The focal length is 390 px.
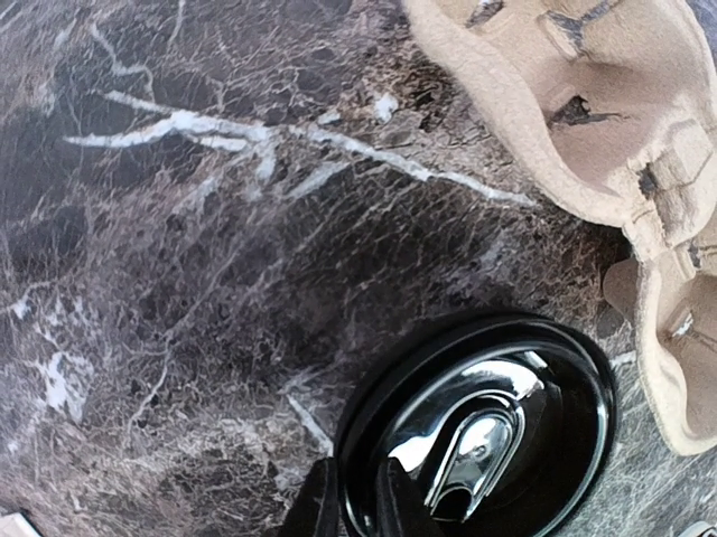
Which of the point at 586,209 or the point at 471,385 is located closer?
the point at 586,209

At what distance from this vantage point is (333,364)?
0.122 meters

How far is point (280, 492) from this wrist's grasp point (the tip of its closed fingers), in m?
0.054

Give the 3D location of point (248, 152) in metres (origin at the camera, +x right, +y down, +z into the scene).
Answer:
(-0.032, -0.037, 0.113)

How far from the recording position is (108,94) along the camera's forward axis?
10.7cm

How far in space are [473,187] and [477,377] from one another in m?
0.060

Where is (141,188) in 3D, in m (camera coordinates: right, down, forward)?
(-0.068, -0.027, 0.112)

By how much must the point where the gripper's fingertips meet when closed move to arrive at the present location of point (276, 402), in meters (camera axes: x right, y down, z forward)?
(-0.027, -0.010, 0.030)

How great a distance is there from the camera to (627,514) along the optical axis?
0.144 m

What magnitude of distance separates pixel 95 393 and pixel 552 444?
0.547ft

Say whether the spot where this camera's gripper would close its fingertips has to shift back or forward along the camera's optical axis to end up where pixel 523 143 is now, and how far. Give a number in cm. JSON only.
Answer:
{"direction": "back", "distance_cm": 1.7}

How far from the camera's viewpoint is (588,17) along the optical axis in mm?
99

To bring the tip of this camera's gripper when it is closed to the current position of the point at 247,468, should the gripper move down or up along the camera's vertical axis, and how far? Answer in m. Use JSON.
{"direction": "down", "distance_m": 0.019}

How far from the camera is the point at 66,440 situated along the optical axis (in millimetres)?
120

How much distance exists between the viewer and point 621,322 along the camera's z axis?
5.07 inches

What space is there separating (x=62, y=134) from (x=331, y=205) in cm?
10.4

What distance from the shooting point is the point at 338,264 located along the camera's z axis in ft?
0.391

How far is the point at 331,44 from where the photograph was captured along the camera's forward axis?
0.111 metres

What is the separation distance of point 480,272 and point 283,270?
0.209 feet

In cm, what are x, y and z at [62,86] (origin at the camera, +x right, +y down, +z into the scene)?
(-10.8, -6.9, 10.5)

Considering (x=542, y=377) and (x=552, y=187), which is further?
(x=542, y=377)

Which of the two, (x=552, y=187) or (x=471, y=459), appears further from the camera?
(x=471, y=459)

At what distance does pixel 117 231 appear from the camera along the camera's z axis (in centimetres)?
11.3

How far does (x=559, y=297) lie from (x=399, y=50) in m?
0.103

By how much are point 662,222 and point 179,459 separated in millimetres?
183
